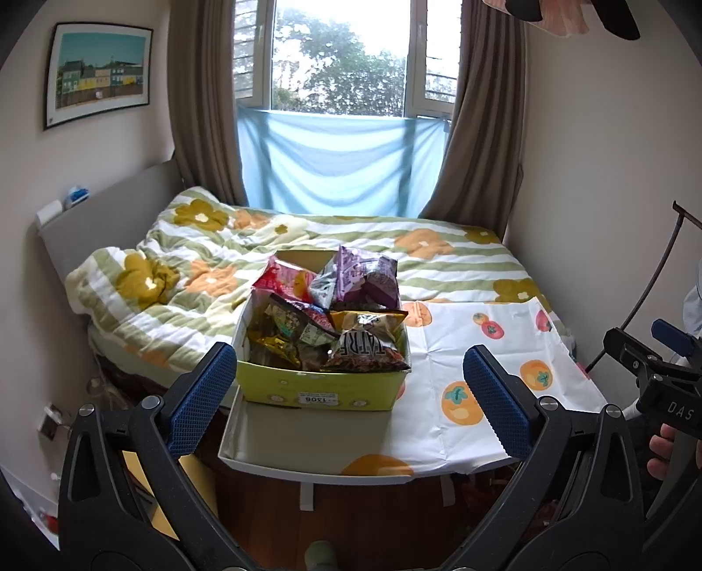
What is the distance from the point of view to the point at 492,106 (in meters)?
1.163

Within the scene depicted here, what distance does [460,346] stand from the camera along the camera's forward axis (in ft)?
1.727

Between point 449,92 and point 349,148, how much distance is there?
0.748 meters

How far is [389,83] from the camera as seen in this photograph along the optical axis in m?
1.368

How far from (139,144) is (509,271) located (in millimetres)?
2054

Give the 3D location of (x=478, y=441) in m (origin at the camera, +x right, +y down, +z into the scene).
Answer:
(0.201, 0.270, 0.330)

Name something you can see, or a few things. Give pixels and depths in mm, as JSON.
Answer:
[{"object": "table", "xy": [307, 439], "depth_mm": 345}, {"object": "yellow-green box", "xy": [322, 389], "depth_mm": 344}]

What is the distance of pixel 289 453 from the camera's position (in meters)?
0.322

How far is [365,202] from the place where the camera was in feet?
5.436

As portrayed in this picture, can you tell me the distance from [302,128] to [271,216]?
1.920 ft

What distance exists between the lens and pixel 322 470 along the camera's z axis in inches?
11.89

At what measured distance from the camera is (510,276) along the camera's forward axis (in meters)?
1.074

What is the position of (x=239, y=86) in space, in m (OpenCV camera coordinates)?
(-0.731, -1.204, 1.348)

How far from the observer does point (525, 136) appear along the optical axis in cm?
116.8

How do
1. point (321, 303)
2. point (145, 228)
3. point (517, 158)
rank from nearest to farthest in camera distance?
point (321, 303) < point (145, 228) < point (517, 158)

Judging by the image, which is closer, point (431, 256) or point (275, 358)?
point (275, 358)

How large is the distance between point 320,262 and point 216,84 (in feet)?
4.823

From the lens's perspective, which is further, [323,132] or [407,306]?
[323,132]
